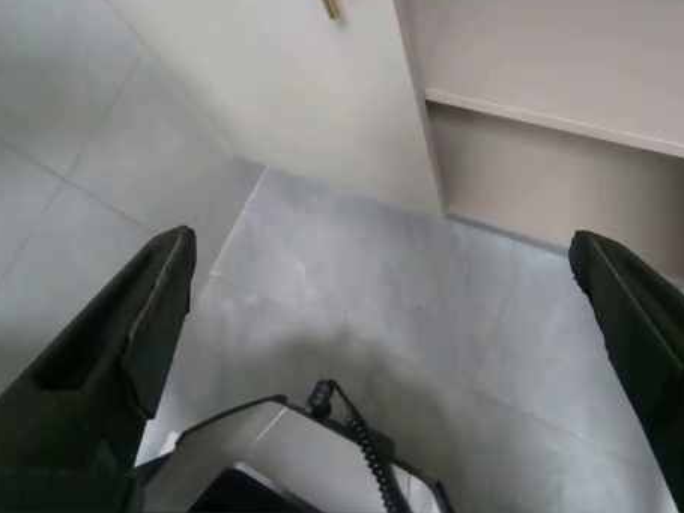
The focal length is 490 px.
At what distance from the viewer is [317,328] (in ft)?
3.03

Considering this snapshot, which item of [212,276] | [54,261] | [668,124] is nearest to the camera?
[668,124]

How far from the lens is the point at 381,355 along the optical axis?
0.86 m

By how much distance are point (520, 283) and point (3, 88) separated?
2.467ft

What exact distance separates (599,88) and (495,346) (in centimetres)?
43.5

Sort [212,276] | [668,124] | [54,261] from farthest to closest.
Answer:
[212,276], [54,261], [668,124]

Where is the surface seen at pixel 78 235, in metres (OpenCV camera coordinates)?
(-0.364, -0.029, 0.690)

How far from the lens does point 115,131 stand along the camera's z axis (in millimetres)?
677

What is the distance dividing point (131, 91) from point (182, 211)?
223 mm

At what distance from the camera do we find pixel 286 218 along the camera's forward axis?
1.00 metres

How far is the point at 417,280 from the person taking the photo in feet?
2.88

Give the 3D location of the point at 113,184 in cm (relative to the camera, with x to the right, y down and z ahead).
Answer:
(-32.4, -10.3, 70.6)

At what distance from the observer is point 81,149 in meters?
0.65

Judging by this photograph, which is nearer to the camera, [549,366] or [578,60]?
[578,60]

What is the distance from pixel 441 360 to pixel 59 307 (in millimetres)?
588

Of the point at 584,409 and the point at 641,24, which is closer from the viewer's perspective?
the point at 641,24

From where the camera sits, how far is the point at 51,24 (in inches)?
22.07

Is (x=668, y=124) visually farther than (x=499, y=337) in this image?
No

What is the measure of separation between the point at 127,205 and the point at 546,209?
0.62 metres

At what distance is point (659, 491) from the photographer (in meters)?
0.66

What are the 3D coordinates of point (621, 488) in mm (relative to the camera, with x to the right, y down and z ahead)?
(388, 321, 672)

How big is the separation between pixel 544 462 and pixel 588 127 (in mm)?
491

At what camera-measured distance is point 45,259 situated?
66.1cm
